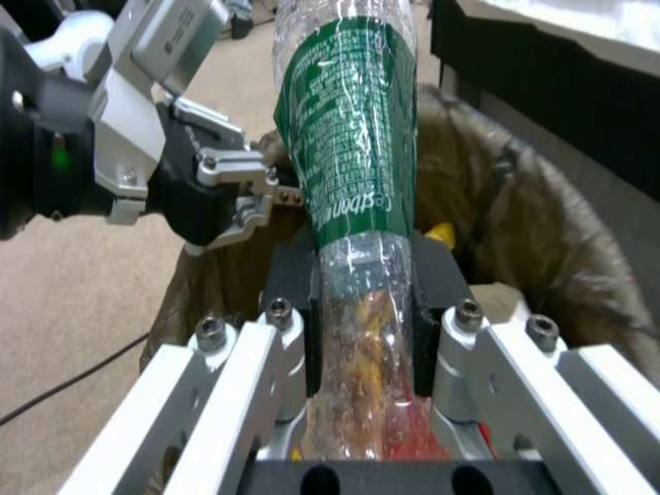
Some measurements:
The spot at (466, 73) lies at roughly 30.3 inches from the camera.
